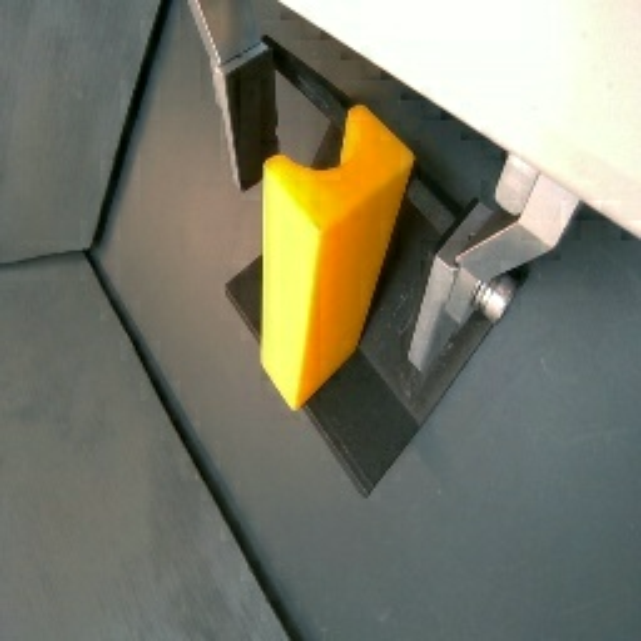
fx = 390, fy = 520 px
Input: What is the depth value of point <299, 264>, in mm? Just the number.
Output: 133
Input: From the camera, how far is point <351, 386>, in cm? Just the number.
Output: 21.2
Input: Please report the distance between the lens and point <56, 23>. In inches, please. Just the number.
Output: 11.4
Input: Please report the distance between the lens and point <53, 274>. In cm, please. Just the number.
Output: 36.6
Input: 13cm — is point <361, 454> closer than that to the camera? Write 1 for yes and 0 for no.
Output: 0
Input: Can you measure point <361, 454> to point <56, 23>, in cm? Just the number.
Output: 31.9
